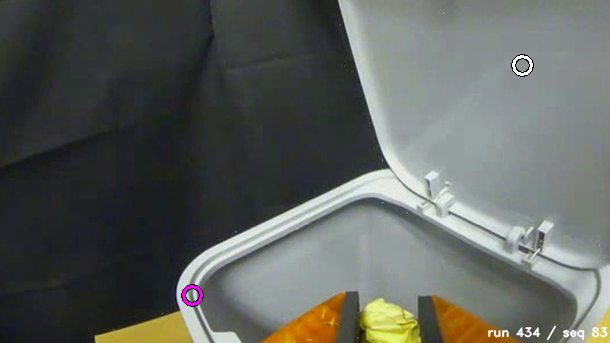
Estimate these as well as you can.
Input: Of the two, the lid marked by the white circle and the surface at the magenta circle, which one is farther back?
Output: Of the lid marked by the white circle and the surface at the magenta circle, the more remote from the camera is the surface at the magenta circle.
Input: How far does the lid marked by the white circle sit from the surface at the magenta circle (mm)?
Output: The segment joining the surface at the magenta circle and the lid marked by the white circle has a length of 295 mm.
